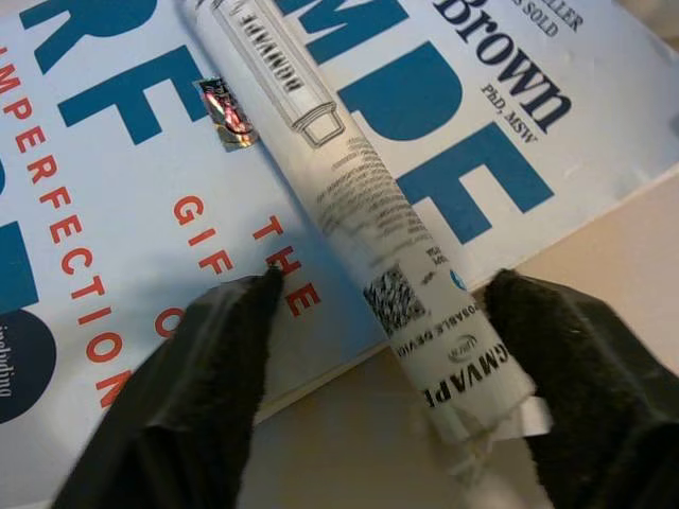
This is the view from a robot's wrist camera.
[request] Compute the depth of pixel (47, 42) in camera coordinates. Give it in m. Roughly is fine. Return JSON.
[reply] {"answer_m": 0.14}
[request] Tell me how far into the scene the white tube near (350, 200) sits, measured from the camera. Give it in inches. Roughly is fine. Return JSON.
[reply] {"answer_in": 4}
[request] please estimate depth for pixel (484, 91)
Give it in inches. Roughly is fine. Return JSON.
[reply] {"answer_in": 5}
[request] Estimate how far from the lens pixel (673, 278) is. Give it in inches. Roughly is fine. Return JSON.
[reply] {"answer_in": 4}
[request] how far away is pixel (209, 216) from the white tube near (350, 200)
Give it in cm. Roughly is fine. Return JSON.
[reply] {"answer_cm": 4}
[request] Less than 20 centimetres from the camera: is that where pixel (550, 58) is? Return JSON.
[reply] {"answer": true}
